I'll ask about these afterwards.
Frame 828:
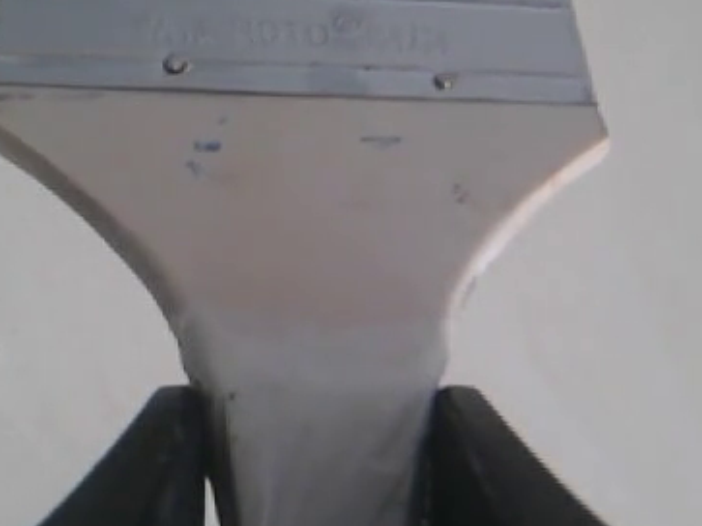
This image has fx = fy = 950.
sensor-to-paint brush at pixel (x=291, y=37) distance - 0.13 m.
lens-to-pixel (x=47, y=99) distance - 0.12 m.
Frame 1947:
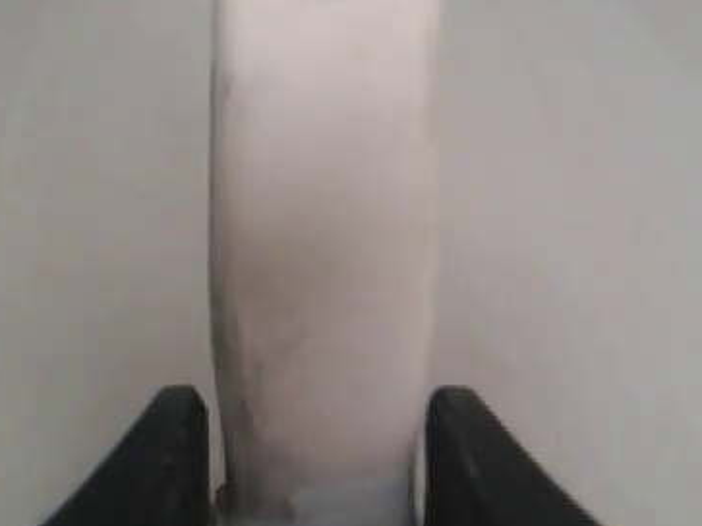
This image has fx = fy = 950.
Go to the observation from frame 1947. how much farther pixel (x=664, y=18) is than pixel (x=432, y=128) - 0.09 m.
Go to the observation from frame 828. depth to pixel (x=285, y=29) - 0.13 m.
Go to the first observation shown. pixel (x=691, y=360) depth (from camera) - 0.33 m.
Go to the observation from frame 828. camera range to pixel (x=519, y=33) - 0.13 m.
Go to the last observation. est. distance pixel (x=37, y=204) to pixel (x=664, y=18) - 0.32 m.
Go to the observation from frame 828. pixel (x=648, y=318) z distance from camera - 0.33 m.
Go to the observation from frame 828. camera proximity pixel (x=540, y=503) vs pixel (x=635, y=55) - Pixel (x=540, y=503).
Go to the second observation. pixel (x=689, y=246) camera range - 0.33 m.
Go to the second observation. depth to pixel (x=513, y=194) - 0.35 m.
